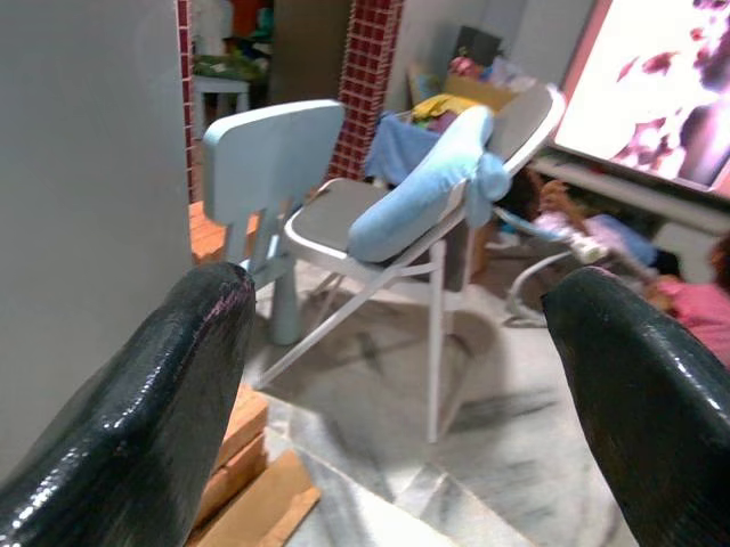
Prompt: distance camera the chairs at (x=327, y=217)
Response: Around 38.6 in.

Prompt: camera distance: the surface at (x=492, y=471) less than the surface at (x=593, y=437)? Write 1 for yes and 0 for no.
Response: 0

Prompt: Depth reading at the surface at (x=481, y=516)?
Response: Around 36.3 in.

